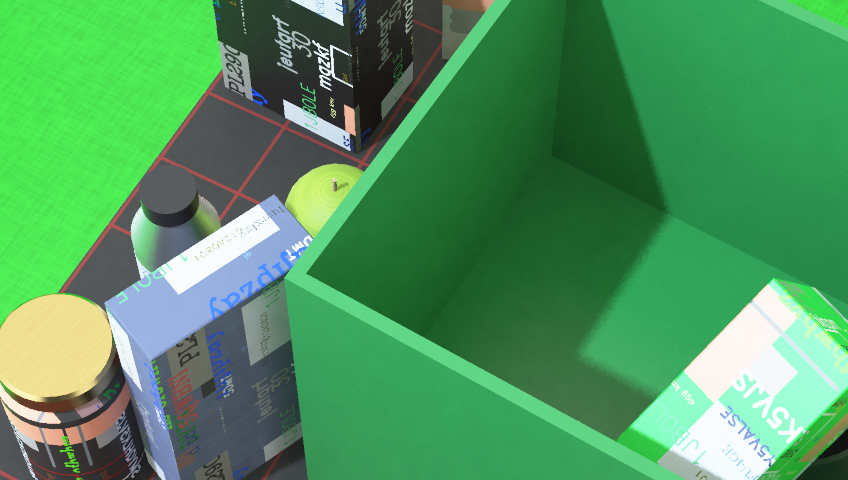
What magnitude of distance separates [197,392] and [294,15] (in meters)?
0.244

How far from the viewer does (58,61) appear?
216.3 cm

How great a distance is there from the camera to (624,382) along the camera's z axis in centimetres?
111.1

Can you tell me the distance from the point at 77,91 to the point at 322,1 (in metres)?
1.107

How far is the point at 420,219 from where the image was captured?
39.90 inches

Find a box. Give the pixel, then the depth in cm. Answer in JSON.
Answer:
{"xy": [215, 349], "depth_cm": 95.5}

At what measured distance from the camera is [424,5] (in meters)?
1.253

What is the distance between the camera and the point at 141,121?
212.2cm

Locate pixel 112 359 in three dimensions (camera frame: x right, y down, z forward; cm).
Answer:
(-15.4, 5.9, 98.8)

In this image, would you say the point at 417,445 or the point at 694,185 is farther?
the point at 694,185

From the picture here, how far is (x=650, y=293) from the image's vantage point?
1141 mm

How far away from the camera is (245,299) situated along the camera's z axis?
93.9 cm

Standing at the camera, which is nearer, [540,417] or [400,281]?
[540,417]

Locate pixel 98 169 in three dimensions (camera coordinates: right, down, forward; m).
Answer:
(-0.341, -0.074, 2.090)

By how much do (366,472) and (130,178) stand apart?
3.651 ft

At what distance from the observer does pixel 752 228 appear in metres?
1.131

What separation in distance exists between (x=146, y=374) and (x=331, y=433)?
0.356ft

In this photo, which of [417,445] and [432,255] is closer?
[417,445]
